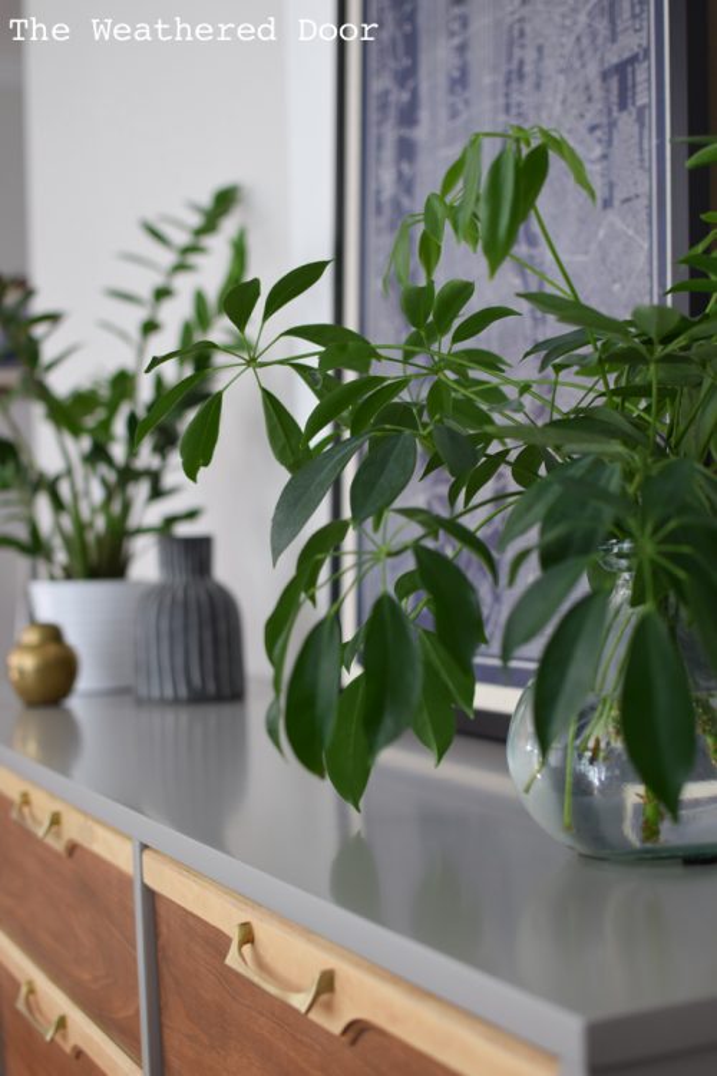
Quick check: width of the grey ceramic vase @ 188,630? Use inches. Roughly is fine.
Around 5 inches
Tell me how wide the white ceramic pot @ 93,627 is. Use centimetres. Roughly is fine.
Around 16 centimetres
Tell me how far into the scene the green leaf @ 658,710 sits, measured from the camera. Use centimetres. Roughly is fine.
Around 125 centimetres
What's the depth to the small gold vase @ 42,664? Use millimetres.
Around 2520 millimetres
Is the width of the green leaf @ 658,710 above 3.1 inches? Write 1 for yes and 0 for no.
0
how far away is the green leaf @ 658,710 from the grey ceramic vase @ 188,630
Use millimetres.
Around 1301 millimetres
